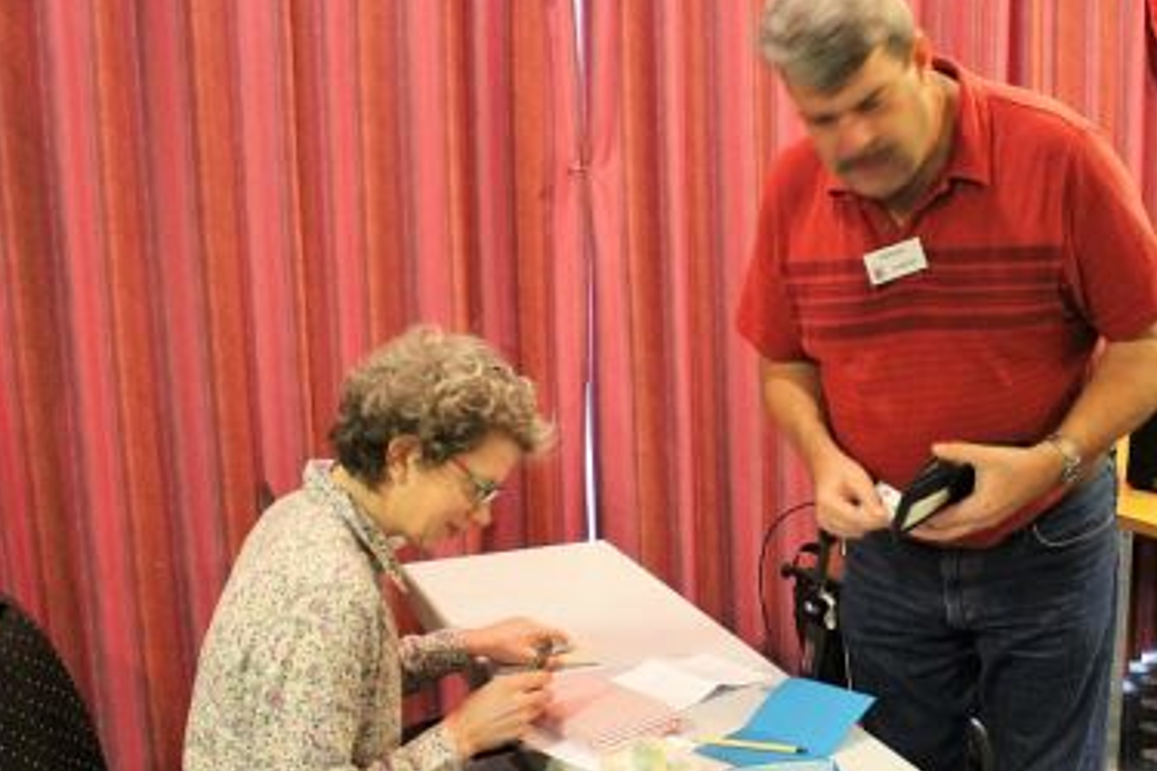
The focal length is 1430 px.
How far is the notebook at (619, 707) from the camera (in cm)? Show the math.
Edges: (550, 692), (680, 724)
Actual span across the line of sight ≈ 17.1 cm
Span in pixels = sqrt((680 - 550)^2 + (724 - 692)^2) = 134 px
Distance from the camera = focal length * actual span / span in pixels = 1430 * 17.1 / 134 = 182.5 cm
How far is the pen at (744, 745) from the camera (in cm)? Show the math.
Edges: (698, 743), (800, 748)
Actual span across the line of sight ≈ 12.1 cm
Span in pixels = sqrt((800 - 698)^2 + (748 - 743)^2) = 102 px
Distance from the camera = focal length * actual span / span in pixels = 1430 * 12.1 / 102 = 169.6 cm
